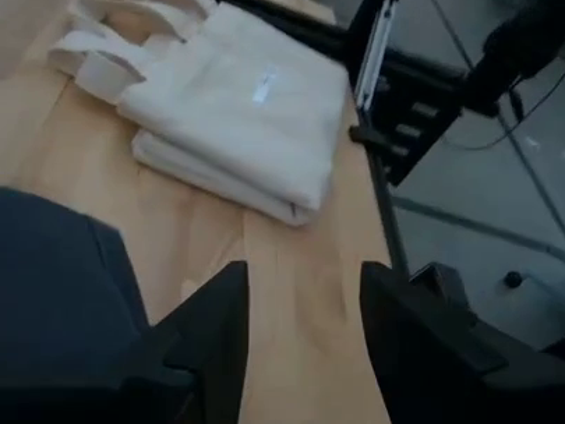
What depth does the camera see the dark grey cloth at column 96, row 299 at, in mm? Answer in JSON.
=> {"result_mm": 174}
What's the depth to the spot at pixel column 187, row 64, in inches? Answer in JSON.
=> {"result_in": 17.5}
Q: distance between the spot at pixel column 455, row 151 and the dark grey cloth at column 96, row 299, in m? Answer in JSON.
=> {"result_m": 2.548}
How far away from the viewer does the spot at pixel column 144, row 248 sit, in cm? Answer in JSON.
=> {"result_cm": 34.1}
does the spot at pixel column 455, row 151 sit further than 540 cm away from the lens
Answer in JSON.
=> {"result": false}
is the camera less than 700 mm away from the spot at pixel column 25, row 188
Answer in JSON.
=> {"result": true}
